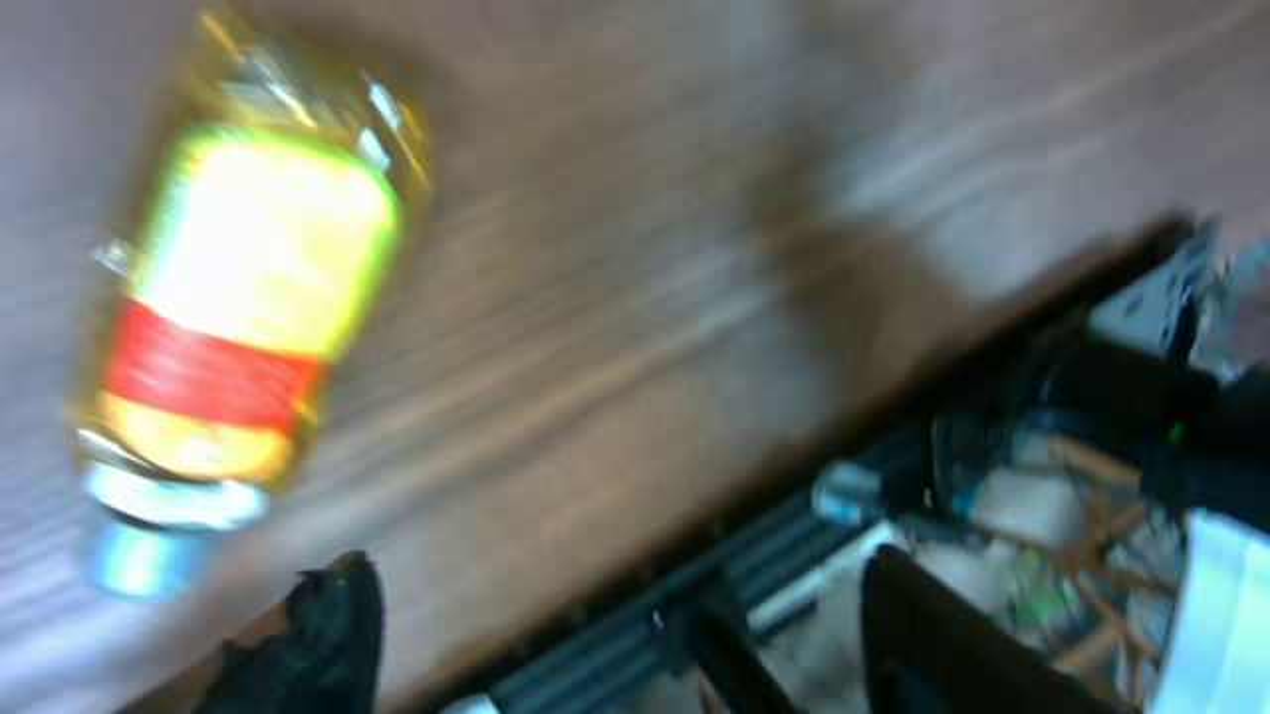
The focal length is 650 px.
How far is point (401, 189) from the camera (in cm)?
20.6
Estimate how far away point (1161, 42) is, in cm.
33.7
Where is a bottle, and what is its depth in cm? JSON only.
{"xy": [274, 197], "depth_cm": 17.0}
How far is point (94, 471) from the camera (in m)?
0.192
